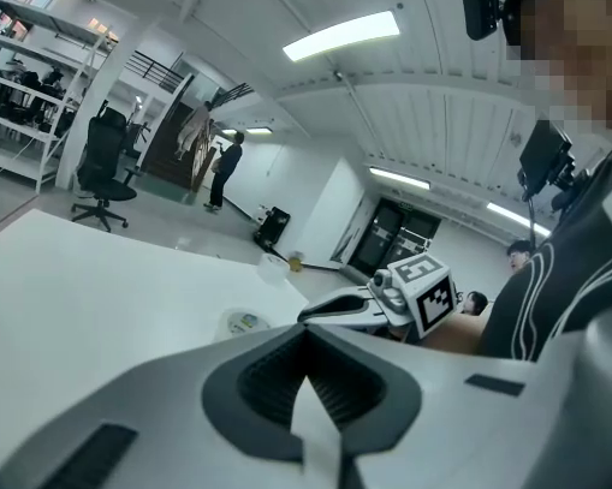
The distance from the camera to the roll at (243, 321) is 0.30 meters.
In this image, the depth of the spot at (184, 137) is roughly 4.00 meters.
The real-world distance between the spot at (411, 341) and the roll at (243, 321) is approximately 0.26 meters.
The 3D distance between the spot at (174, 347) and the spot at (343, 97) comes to 3.04 meters.
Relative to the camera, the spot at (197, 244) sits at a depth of 2.33 meters.
